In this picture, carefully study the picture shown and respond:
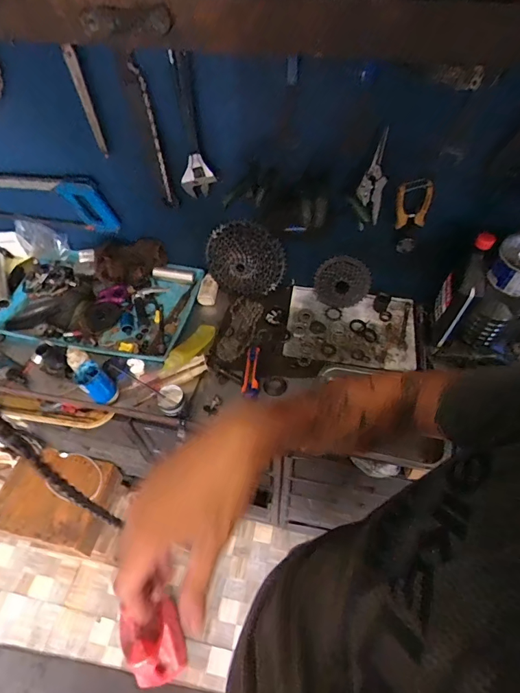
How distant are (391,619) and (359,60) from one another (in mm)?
592

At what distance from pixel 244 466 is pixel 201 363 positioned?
1.985 feet

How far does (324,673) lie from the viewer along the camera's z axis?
259 mm

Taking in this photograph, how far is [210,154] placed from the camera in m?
0.748

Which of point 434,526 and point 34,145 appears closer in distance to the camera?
point 434,526

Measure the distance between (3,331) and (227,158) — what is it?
0.671 metres

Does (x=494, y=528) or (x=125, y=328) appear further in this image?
(x=125, y=328)

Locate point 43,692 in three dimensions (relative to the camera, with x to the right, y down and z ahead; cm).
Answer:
(-69.7, 111.4, 125.6)

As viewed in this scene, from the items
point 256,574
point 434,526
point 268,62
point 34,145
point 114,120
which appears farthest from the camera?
point 256,574

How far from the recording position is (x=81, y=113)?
737 millimetres

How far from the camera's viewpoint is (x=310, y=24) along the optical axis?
454mm

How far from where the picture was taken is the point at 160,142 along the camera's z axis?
0.754 m

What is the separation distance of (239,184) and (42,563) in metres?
1.544

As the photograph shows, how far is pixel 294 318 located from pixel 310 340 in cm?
7.4

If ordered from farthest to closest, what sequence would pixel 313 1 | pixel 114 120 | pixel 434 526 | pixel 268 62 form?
1. pixel 114 120
2. pixel 268 62
3. pixel 313 1
4. pixel 434 526

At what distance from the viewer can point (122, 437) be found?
1061 millimetres

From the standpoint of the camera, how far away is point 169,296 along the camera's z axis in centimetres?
99.6

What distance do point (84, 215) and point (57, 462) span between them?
77.0 centimetres

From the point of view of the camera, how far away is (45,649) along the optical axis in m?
1.326

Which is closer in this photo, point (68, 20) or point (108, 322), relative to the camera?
point (68, 20)

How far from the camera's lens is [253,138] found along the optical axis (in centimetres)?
67.4

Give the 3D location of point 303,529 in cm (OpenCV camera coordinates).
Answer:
(16.1, 67.4, 143.9)

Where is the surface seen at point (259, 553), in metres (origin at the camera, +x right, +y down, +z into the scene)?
(-0.001, 0.777, 1.467)
